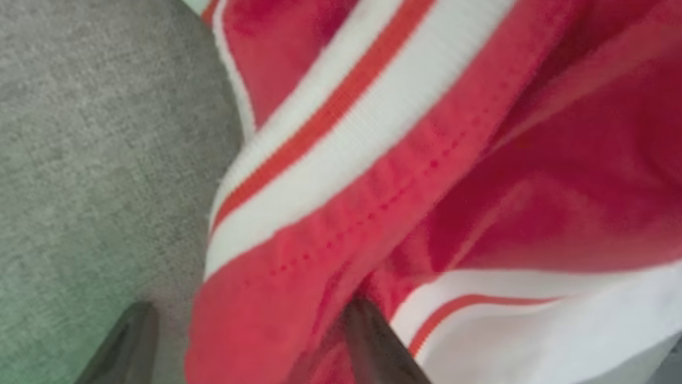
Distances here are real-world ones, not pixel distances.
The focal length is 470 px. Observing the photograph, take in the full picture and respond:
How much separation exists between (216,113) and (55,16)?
0.036m

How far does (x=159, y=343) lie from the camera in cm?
9.3

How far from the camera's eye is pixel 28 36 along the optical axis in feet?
0.270

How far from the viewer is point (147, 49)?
9.5 cm

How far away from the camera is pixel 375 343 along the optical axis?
8.6 cm

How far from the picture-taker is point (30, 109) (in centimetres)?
8.1

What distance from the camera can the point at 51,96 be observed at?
0.274 feet

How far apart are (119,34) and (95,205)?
0.035 m

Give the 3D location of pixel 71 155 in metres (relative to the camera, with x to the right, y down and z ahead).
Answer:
(-0.051, -0.007, 0.085)

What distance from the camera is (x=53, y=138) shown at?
0.273ft

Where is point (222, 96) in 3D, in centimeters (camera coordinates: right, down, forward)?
(-2.6, -2.1, 10.3)

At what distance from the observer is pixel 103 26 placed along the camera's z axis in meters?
0.090

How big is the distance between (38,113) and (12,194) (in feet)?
0.053

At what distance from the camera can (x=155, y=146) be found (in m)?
0.094

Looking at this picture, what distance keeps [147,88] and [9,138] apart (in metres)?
0.028

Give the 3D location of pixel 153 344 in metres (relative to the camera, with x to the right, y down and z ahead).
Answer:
(-0.036, 0.030, 0.086)
